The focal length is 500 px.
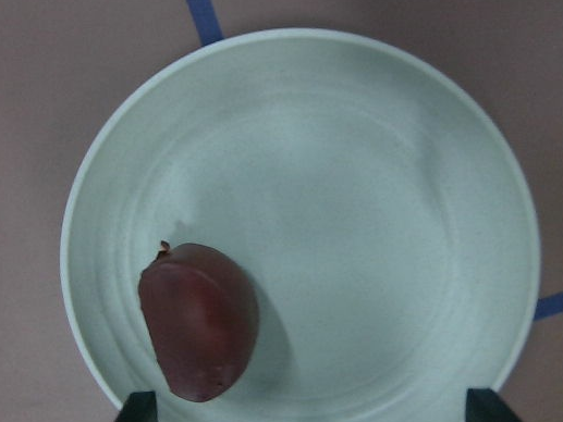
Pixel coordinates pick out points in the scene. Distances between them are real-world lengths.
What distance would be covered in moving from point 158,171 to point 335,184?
0.259 feet

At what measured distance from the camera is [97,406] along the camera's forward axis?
24.6 cm

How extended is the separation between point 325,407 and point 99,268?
0.125 meters

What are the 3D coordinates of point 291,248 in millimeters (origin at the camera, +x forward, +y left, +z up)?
(231, -4, -17)

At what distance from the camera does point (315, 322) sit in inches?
9.33

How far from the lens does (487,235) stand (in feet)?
0.724

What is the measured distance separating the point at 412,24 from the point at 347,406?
17.7 centimetres

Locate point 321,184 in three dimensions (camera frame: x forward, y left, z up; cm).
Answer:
(22.6, -1.8, 1.2)

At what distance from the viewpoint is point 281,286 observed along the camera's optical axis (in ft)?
0.767

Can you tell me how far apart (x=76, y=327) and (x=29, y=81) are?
0.359 ft

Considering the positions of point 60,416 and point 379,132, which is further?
point 60,416

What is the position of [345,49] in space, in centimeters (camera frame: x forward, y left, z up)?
(19.9, -2.5, 6.3)

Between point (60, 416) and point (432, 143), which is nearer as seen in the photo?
point (432, 143)

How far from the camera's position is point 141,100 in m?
0.199

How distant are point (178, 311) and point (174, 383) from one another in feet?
0.099

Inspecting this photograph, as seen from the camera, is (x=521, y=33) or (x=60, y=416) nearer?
(x=521, y=33)

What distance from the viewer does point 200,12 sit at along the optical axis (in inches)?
8.51

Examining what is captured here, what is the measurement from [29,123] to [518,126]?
8.53 inches

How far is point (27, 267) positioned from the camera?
0.766ft

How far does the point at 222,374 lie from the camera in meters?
0.197

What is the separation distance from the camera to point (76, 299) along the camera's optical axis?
0.213 meters
